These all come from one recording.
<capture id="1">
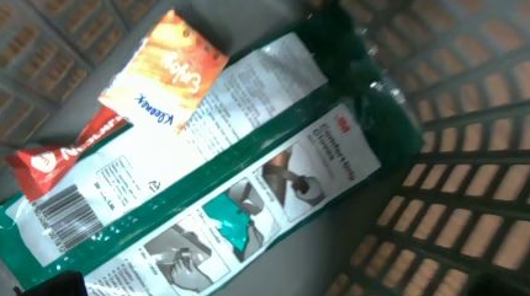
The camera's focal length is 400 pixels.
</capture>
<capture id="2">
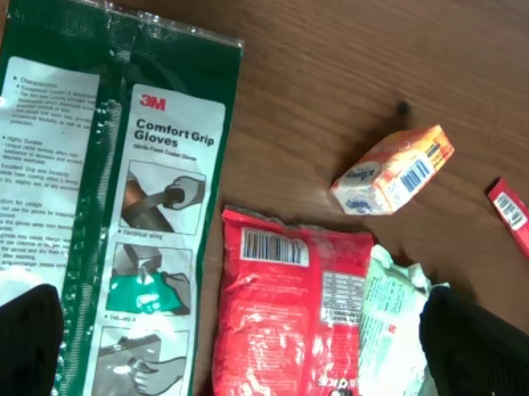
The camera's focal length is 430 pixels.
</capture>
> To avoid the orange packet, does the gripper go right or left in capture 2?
Left.
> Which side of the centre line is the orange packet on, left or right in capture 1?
Left.
